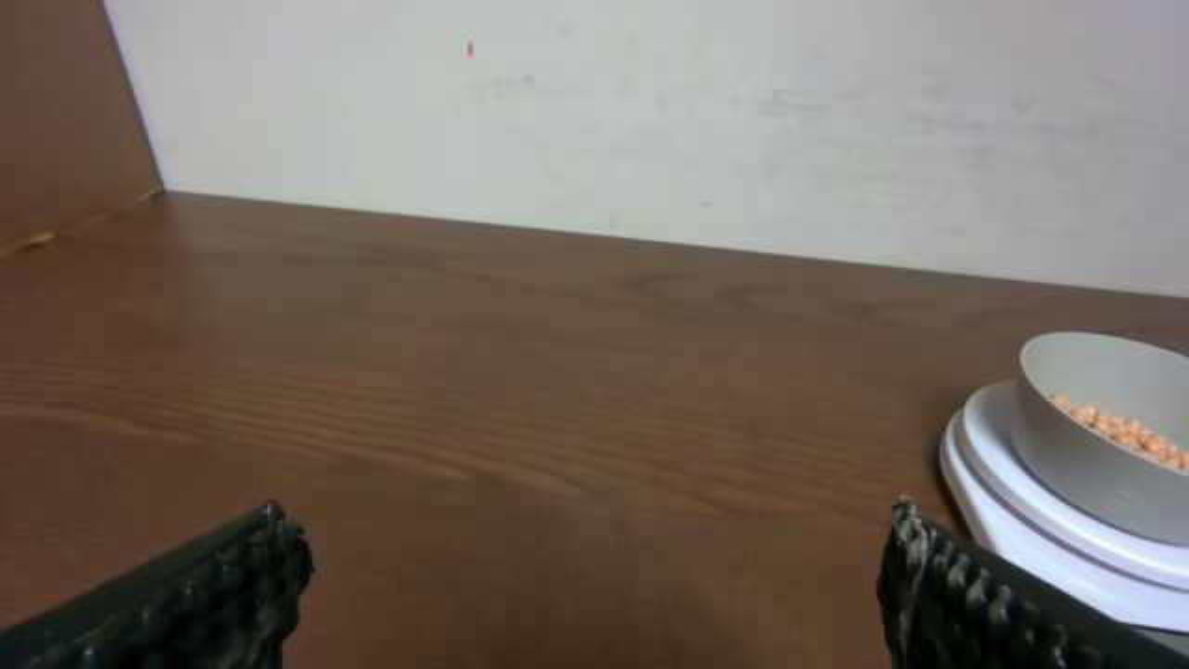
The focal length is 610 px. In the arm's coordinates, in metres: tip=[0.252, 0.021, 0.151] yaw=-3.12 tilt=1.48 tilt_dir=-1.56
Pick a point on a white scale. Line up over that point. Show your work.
White scale: at (1111, 567)
Where the gripper would land: below the picture
Offset right in the picture ≈ 0.237 m
Offset up in the picture ≈ 0.110 m
Picture right, in the arm's axes = (cos(yaw), sin(yaw)) = (cos(-3.12), sin(-3.12)) = (-1.000, -0.022)
Picture up, in the arm's axes = (-sin(yaw), cos(yaw)) = (0.022, -1.000)
Move = offset right × picture right + offset up × picture up = 0.237 × (-1.000, -0.022) + 0.110 × (0.022, -1.000) = (-0.235, -0.115) m
Goal = tip + move = (0.252, 0.021) + (-0.235, -0.115) = (0.017, -0.094) m
Distance to move = √((-0.235)² + (-0.115)²) = 0.262 m
Already lined up (within 0.02 m)? 0.262 ≥ 0.02, so no
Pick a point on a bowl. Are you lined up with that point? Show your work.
Bowl: at (1121, 374)
Where the gripper would land: below the picture
Offset right in the picture ≈ 0.291 m
Offset up in the picture ≈ 0.204 m
Picture right, in the arm's axes = (cos(yaw), sin(yaw)) = (cos(-3.12), sin(-3.12)) = (-1.000, -0.022)
Picture up, in the arm's axes = (-sin(yaw), cos(yaw)) = (0.022, -1.000)
Move = offset right × picture right + offset up × picture up = 0.291 × (-1.000, -0.022) + 0.204 × (0.022, -1.000) = (-0.287, -0.210) m
Goal = tip + move = (0.252, 0.021) + (-0.287, -0.210) = (-0.035, -0.189) m
Distance to move = √((-0.287)² + (-0.210)²) = 0.356 m
Lined up (within 0.02 m)? 0.356 ≥ 0.02, so no
